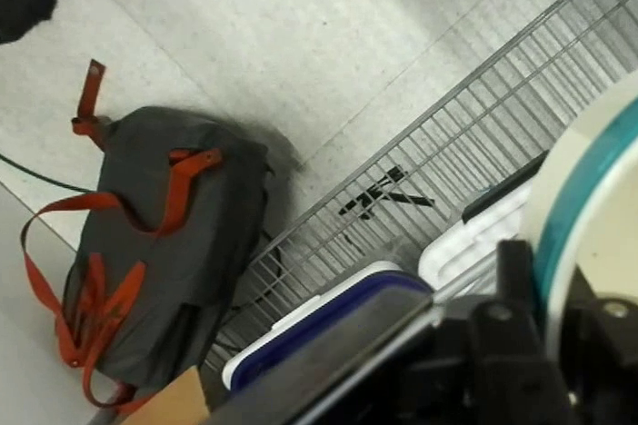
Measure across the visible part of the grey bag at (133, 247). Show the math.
True size: about 38.2 cm
Endpoints: (79, 368), (195, 111)
Apparent size = sqrt((195 - 79)^2 + (368 - 111)^2) = 282 px
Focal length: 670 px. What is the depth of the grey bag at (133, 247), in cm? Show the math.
Depth = focal length * true size / apparent size = 670 * 38.2 / 282 = 90.8 cm
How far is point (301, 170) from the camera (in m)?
1.066
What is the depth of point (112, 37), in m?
1.031
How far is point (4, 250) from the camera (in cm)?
108.7
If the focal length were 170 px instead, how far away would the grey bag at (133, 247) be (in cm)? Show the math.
Depth = focal length * true size / apparent size = 170 * 38.2 / 282 = 23.0 cm
